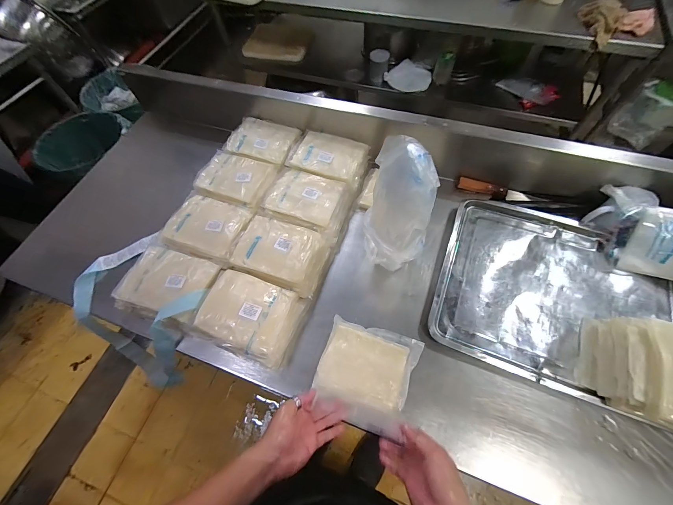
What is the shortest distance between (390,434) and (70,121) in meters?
2.41

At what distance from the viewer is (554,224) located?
0.72 metres

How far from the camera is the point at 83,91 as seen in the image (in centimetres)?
193.9

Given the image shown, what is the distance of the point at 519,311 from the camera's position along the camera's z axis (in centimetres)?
62.4

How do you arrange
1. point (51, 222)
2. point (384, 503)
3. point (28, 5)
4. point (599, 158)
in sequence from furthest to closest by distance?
1. point (28, 5)
2. point (384, 503)
3. point (51, 222)
4. point (599, 158)

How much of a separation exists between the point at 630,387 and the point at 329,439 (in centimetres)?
52.2

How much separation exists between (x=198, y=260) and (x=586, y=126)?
1910 millimetres

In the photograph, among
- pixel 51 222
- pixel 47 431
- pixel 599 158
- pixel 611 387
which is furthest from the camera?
pixel 47 431

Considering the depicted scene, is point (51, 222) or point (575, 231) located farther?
point (51, 222)

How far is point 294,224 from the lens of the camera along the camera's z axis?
71.9 centimetres

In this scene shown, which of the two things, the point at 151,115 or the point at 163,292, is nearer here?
the point at 163,292

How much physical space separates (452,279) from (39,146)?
2316 mm

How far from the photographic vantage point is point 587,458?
0.51 meters

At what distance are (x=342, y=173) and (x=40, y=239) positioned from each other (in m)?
0.94

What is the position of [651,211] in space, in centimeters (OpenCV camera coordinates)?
(66.8, -8.6, 60.7)

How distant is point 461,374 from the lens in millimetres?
582

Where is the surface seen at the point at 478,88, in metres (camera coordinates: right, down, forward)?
(0.953, -1.101, 1.918)

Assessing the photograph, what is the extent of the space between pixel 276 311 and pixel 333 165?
41.4 centimetres

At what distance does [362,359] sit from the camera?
1.924ft

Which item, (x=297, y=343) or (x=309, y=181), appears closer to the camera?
(x=297, y=343)

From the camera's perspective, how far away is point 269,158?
0.81 meters

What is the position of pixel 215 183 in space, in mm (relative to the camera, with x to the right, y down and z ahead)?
(-324, -185, 766)

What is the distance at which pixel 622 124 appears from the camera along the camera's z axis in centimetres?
141.2
